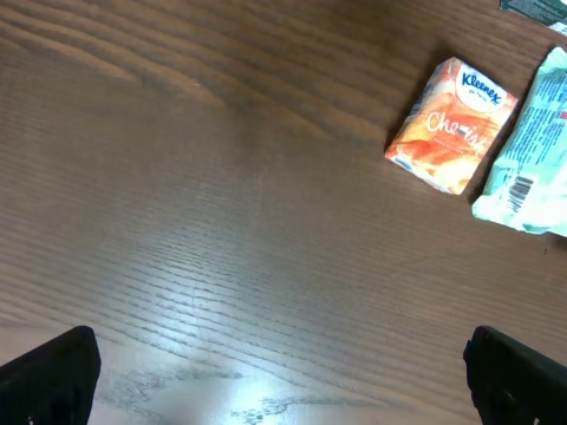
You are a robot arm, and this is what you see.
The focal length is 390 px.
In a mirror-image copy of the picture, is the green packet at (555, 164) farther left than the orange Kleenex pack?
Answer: yes
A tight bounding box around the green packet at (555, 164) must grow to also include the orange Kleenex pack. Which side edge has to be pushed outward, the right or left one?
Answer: left
